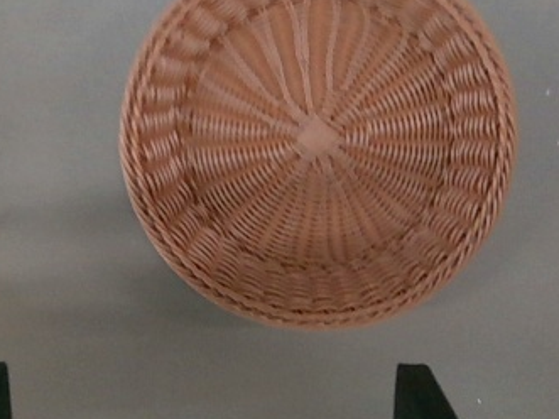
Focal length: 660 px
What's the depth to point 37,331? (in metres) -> 0.577
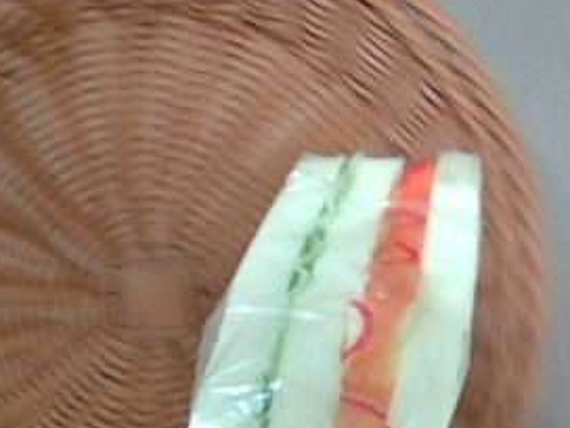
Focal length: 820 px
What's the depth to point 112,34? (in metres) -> 0.330
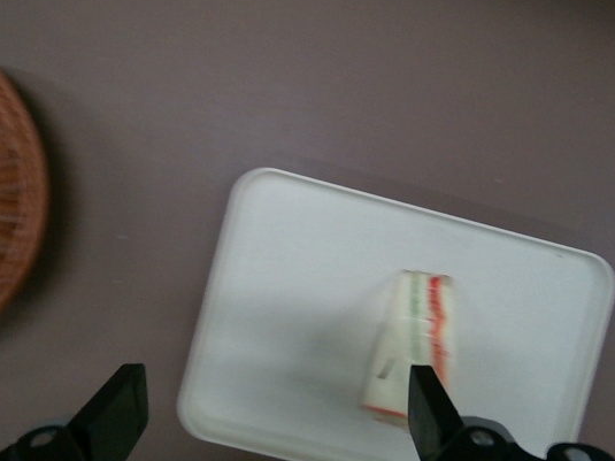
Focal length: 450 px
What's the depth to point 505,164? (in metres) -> 0.426
